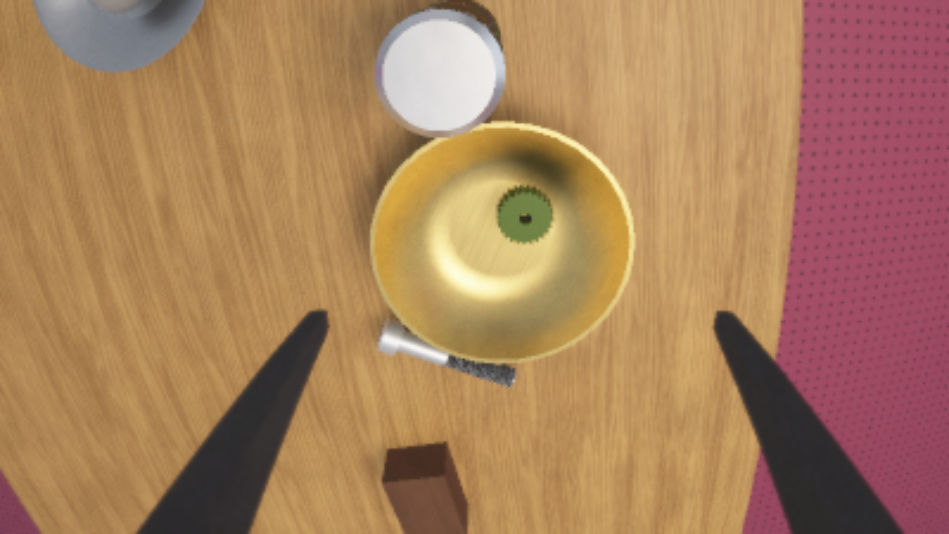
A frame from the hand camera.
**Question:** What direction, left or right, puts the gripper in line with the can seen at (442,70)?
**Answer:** left

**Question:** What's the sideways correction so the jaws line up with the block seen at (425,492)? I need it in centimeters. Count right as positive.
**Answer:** -7.3

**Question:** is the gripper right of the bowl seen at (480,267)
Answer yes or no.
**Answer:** yes

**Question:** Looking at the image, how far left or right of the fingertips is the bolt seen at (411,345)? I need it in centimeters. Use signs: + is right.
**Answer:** -7.5

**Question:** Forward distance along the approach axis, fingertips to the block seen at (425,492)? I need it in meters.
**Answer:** 0.240

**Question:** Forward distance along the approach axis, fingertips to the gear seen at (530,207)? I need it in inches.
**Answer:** 10.5

